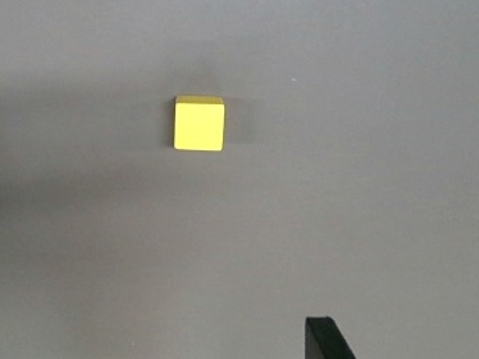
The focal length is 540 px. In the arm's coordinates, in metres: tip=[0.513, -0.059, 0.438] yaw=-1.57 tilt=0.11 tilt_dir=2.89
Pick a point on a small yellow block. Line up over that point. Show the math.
Small yellow block: at (197, 127)
Spot straight below the gripper: (179, 106)
Gap right in the image: about 0.018 m
Gap up in the image: about -0.022 m
Image right, in the arm's axes = (cos(yaw), sin(yaw)) = (cos(-1.57), sin(-1.57)) = (0.001, -1.000)
Image up, in the arm's axes = (-sin(yaw), cos(yaw)) = (1.000, 0.001)
Move = gap right * image right + gap up * image up = 0.018 * (0.001, -1.000) + (-0.022) * (1.000, 0.001) = (-0.022, -0.018) m
New position = tip + move = (0.513, -0.059) + (-0.022, -0.018) = (0.491, -0.077) m
Length of the move = sqrt((-0.022)^2 + (-0.018)^2) = 0.028 m
Already lined up (within 0.02 m)? 0.028 >= 0.02, so no
